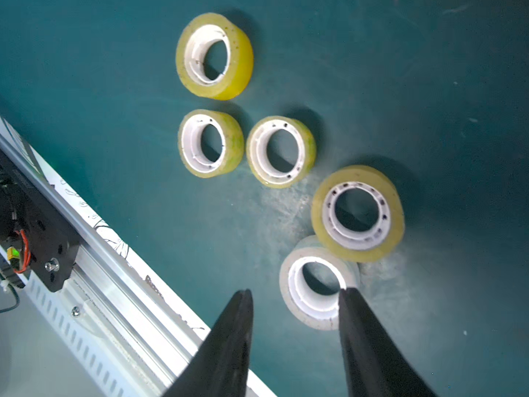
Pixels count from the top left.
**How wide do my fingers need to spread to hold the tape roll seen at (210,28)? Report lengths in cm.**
5.2

